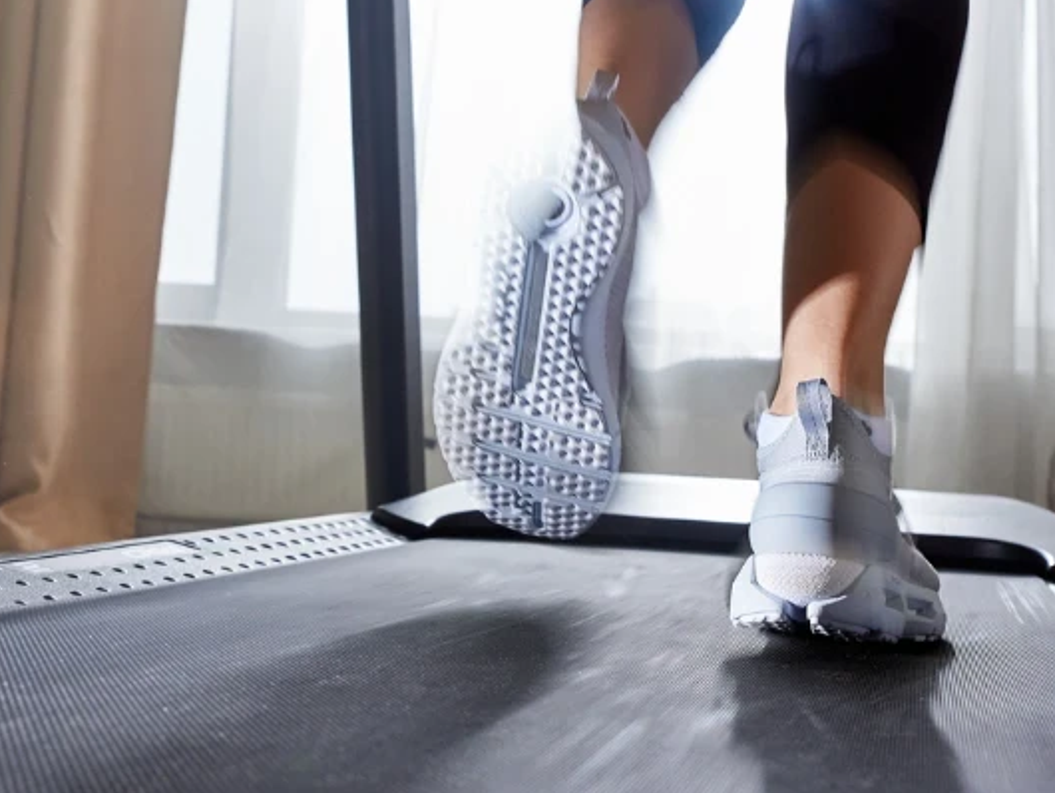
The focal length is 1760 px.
Looking through the camera, the surface at (848, 630) is about 90.6cm away.
Looking through the camera, the white sneaker at (550, 333) is about 94.7cm away.
Looking through the camera, the surface at (556, 126) is about 94.2cm away.
Looking through the camera, the surface at (576, 357) is about 94.8cm away.
Looking through the camera, the surface at (884, 106) is about 99.2cm away.
The surface at (556, 126) and the white sneaker at (550, 333) are 11.1cm apart.
